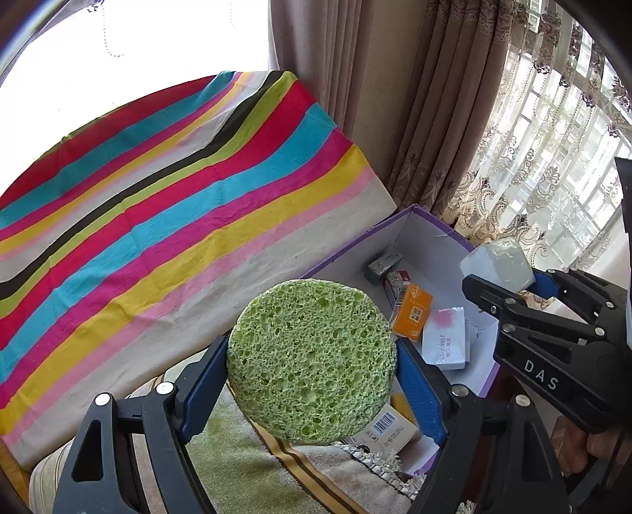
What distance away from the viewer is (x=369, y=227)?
321 millimetres

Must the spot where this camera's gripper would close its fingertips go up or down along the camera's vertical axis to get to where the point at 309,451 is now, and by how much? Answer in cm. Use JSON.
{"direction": "down", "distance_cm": 7.1}

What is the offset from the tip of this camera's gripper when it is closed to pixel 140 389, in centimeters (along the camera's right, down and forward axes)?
(-15.0, 6.7, 2.6)

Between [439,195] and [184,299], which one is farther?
[439,195]

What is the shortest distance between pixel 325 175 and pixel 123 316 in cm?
35.6

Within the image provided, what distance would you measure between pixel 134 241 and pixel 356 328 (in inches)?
13.03

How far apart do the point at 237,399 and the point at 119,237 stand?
13.23 inches

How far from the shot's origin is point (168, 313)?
22.6 cm

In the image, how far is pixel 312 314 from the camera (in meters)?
0.11

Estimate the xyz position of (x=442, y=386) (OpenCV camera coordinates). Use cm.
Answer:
(4.7, 4.1, 7.3)

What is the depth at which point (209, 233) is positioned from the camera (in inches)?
11.48

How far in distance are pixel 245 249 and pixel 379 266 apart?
208 millimetres

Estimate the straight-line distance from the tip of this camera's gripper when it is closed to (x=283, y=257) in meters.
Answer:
0.16

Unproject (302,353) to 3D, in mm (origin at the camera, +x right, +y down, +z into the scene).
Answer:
(-4, 34, 101)

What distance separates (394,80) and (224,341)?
3.047 feet

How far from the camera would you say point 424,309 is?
12.70 inches

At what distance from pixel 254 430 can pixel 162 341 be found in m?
0.15

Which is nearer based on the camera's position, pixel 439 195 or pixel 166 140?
pixel 166 140

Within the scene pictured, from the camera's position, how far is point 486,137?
65.8 cm

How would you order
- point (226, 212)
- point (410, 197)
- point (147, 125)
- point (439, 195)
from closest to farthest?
1. point (226, 212)
2. point (147, 125)
3. point (439, 195)
4. point (410, 197)

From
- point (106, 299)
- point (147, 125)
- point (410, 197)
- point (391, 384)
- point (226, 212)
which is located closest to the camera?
point (391, 384)

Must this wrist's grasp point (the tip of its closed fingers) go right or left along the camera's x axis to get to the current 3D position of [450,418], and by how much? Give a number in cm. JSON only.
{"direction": "right", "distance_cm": 4.6}

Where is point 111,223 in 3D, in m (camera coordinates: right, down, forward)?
(-0.333, -0.084, 0.298)

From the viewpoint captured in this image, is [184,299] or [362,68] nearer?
[184,299]

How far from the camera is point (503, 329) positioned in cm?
7.9

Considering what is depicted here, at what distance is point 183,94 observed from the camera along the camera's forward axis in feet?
1.46

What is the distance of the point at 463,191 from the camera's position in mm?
903
